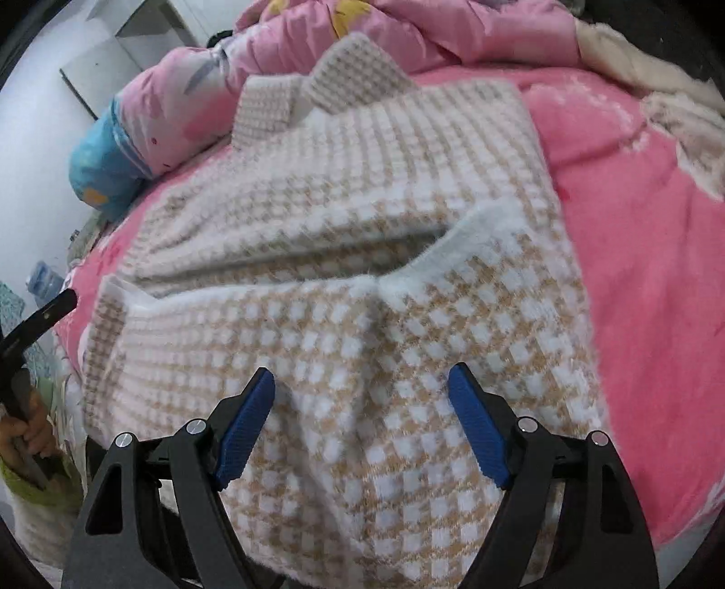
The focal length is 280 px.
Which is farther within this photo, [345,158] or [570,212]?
[345,158]

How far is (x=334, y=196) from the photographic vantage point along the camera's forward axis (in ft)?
0.498

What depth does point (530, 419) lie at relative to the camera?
6.7 centimetres

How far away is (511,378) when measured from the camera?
8.6cm

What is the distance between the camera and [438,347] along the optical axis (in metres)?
0.103

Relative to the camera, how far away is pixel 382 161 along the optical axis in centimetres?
15.9

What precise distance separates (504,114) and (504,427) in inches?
7.30

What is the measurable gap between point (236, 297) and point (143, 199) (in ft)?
2.422

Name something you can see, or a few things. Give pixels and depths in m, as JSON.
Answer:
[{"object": "white-cuffed sleeve", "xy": [480, 236], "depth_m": 0.104}, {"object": "sweater", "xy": [362, 253], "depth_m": 0.128}]

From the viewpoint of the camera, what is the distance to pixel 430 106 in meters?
0.170

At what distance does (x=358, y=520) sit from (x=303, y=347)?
0.250ft

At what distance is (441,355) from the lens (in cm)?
10.1

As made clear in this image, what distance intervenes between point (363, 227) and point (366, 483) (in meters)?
0.108

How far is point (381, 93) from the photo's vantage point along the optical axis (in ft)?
0.729

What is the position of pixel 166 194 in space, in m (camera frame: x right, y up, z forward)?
(-0.239, 0.132, 0.268)

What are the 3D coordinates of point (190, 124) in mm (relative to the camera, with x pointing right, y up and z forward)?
(-340, 357, 406)

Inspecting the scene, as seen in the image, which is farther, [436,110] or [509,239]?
[436,110]

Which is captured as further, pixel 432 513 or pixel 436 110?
pixel 436 110
